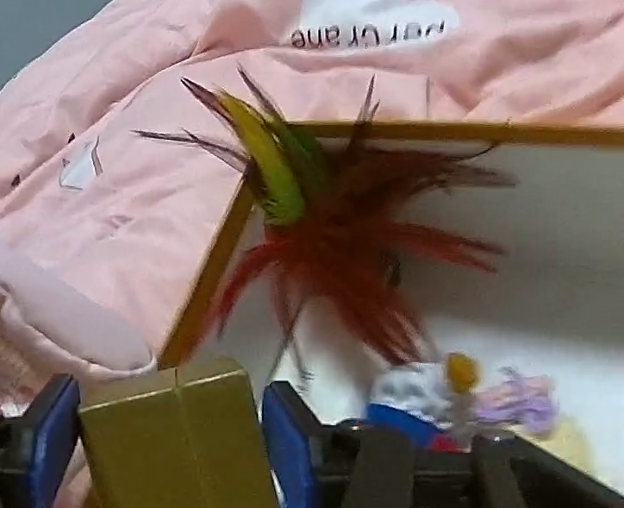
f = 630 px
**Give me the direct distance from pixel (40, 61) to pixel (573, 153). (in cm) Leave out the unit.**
65.1

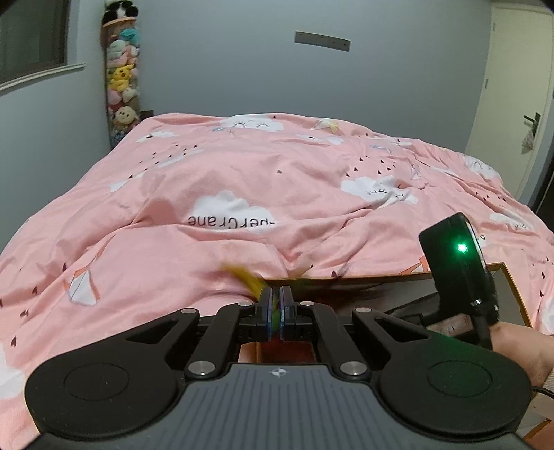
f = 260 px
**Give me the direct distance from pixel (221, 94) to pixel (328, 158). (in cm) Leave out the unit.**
149.2

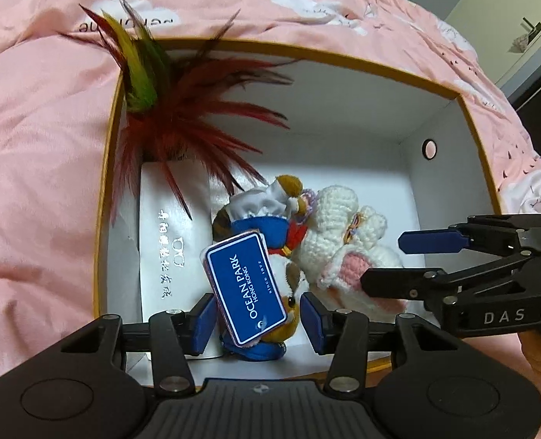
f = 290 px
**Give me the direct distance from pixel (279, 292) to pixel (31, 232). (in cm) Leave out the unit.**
15.9

